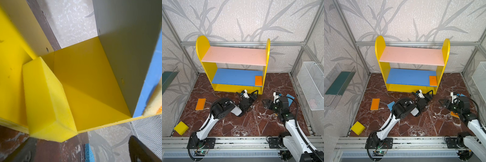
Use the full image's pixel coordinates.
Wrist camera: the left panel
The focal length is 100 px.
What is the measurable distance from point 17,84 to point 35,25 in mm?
138

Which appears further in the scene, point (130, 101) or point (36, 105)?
point (130, 101)

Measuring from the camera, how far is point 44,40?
230 mm

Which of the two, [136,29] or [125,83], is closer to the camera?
[136,29]

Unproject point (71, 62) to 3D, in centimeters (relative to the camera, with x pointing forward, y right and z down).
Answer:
(23.2, -2.0, -3.8)

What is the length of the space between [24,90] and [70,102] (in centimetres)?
7.8

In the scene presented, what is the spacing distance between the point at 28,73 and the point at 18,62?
0.020m

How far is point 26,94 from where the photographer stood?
11.1 centimetres

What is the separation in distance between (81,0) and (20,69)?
0.325m

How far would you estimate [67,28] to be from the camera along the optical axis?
405mm

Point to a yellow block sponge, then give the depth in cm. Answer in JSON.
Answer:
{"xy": [46, 99], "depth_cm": 10.2}

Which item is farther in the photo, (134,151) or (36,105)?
(36,105)

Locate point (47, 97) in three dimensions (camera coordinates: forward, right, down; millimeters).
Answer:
(103, -33, 15)

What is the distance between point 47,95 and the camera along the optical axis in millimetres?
104

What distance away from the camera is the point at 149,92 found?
0.300ft

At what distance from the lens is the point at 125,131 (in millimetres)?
516

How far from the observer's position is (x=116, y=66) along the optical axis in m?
0.152

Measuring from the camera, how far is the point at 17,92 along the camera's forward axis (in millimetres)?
114
